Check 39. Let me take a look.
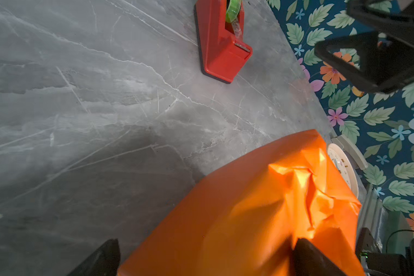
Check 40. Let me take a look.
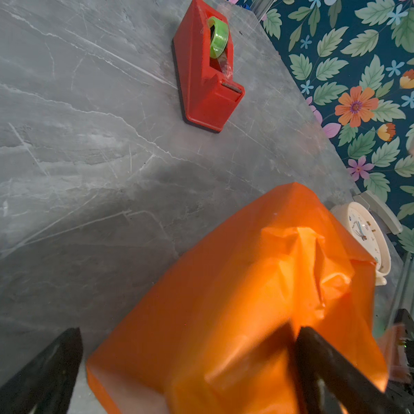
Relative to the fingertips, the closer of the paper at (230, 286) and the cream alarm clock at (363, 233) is the paper.
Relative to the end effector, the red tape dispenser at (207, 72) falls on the right.
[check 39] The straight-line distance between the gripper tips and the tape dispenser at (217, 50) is 26.2 cm.
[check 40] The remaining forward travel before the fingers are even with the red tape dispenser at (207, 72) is 26.8 cm.
